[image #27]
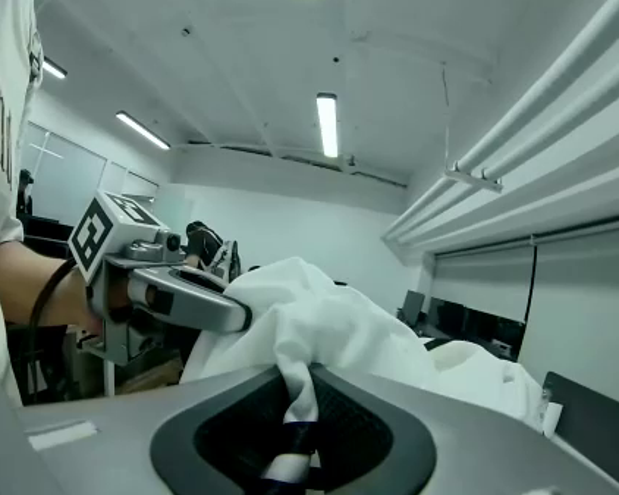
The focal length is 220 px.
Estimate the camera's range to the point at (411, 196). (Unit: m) 3.73
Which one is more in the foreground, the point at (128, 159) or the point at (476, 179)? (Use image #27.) point at (476, 179)
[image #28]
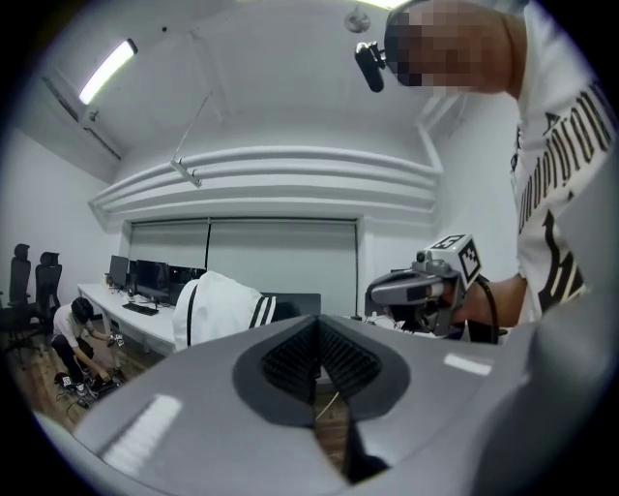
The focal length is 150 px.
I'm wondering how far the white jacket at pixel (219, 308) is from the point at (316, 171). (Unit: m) 1.15
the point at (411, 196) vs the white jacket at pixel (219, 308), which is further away point at (411, 196)
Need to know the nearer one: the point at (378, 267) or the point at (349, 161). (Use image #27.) point at (349, 161)
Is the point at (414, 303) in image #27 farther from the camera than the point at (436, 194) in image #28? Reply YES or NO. YES
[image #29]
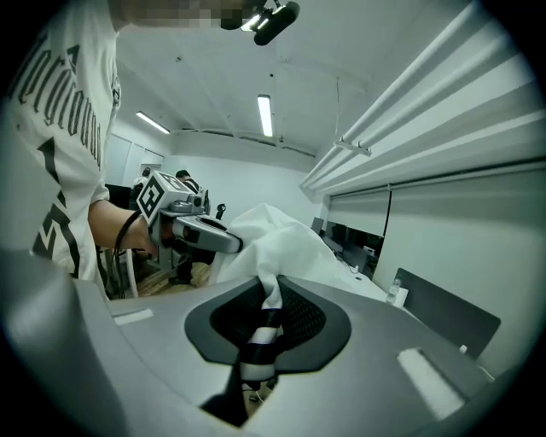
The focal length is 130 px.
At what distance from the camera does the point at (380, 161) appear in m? 1.13
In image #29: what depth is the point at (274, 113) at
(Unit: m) 2.51
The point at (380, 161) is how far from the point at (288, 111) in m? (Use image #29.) 2.26
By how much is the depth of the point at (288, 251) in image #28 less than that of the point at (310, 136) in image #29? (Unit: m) 1.52
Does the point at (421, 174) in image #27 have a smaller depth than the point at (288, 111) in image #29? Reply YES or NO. NO
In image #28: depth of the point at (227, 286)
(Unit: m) 0.31
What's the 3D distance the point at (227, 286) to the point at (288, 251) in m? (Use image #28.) 1.26
